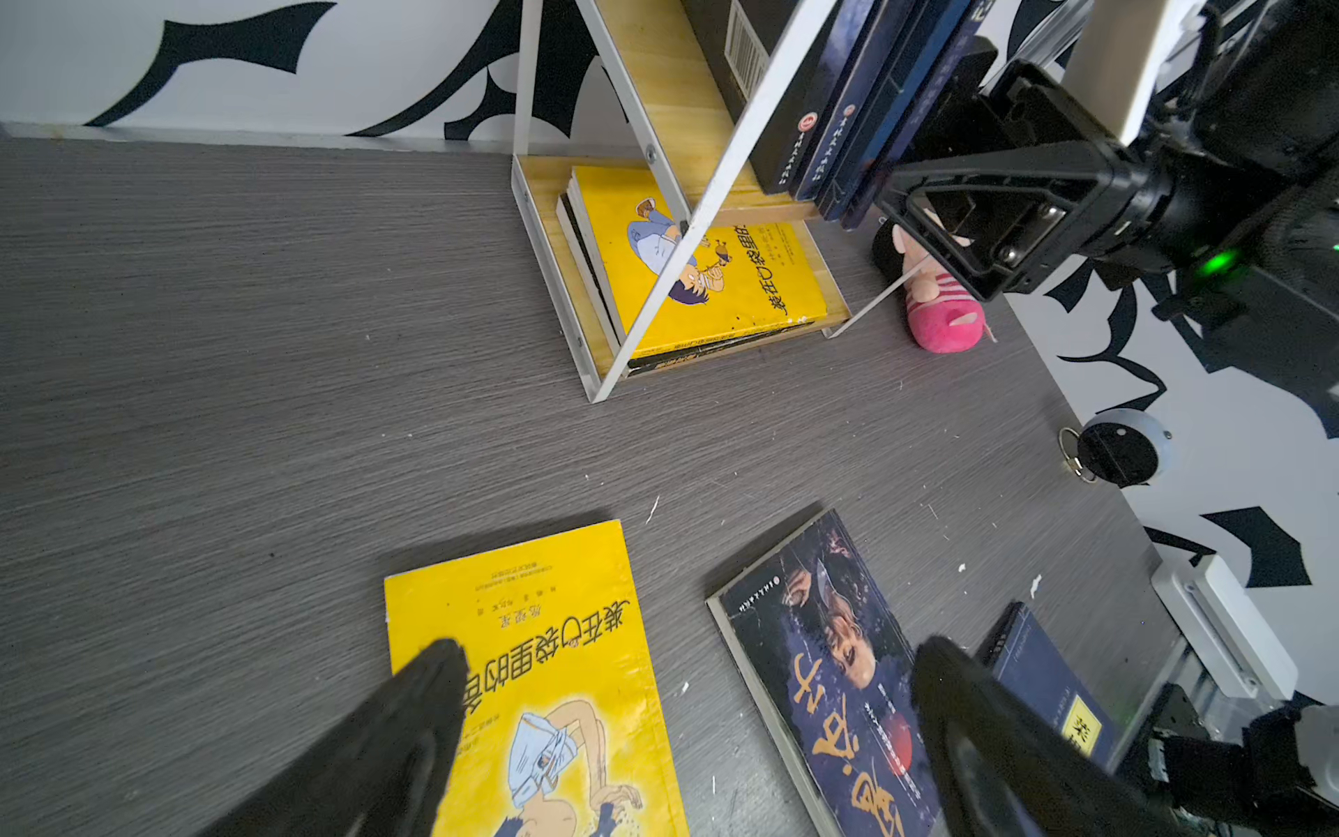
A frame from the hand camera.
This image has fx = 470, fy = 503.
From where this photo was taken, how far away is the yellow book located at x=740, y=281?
The camera is 405 mm from the yellow book located at x=740, y=281.
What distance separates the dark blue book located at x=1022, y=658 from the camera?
Close to 449 mm.
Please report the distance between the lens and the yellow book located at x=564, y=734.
I'd estimate 277 mm.
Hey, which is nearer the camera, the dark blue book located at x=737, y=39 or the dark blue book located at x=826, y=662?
I'd say the dark blue book located at x=737, y=39.
